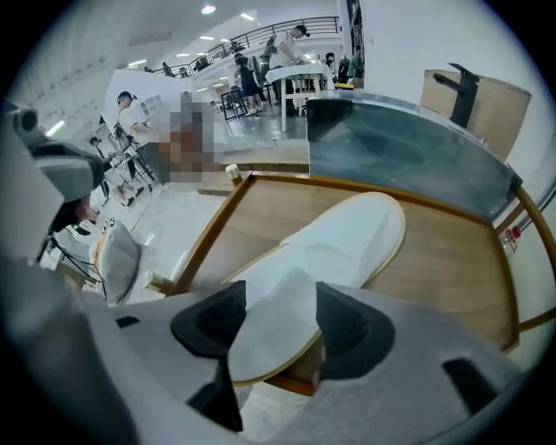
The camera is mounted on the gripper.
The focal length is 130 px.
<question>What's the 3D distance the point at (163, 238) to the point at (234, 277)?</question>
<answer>~157.4 cm</answer>
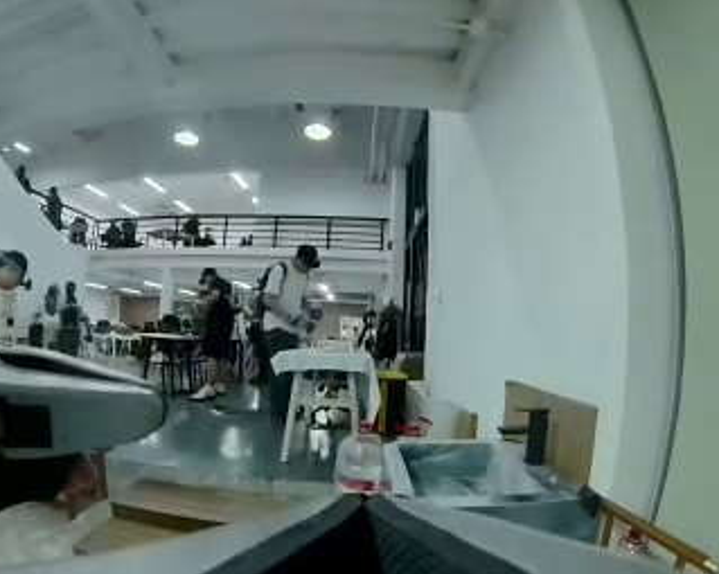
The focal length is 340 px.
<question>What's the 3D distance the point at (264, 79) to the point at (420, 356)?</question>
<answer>~290.2 cm</answer>
